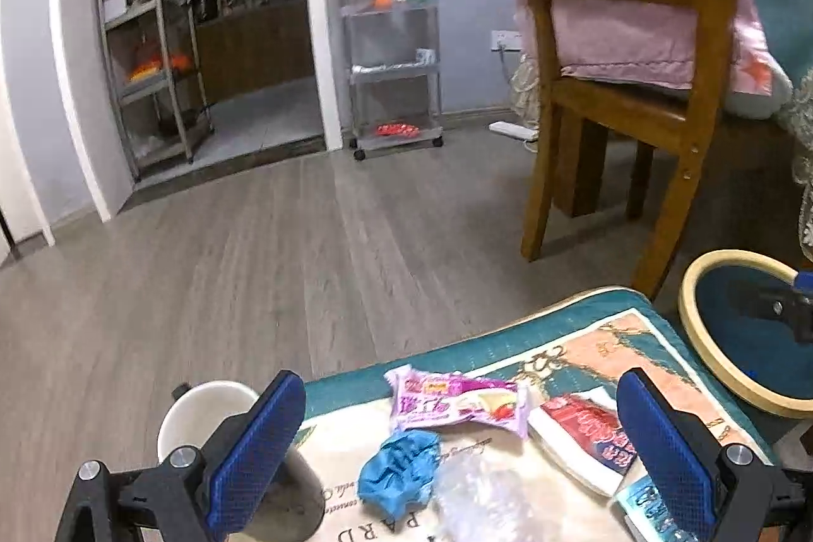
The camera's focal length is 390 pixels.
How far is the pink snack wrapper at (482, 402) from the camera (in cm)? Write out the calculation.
Actual size ≈ 11.3 cm
Opposite edges: (393, 398), (533, 405)
Apparent size = sqrt((533 - 393)^2 + (405 - 398)^2) = 140 px
Distance from the camera = focal length * actual size / apparent size = 390 * 11.3 / 140 = 31.5 cm
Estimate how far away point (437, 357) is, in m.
0.360
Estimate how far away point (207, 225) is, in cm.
106.3
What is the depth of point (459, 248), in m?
0.919
